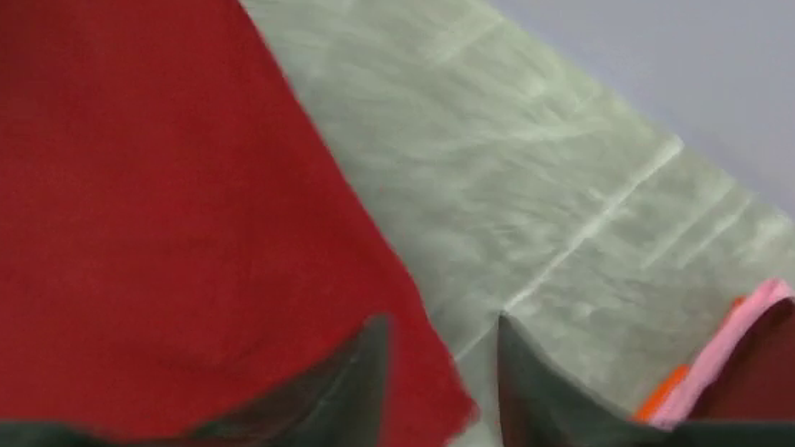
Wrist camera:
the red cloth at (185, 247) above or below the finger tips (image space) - Above
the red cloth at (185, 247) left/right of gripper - Left
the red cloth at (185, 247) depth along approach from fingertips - 5 inches
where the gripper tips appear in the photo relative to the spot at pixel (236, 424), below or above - Above
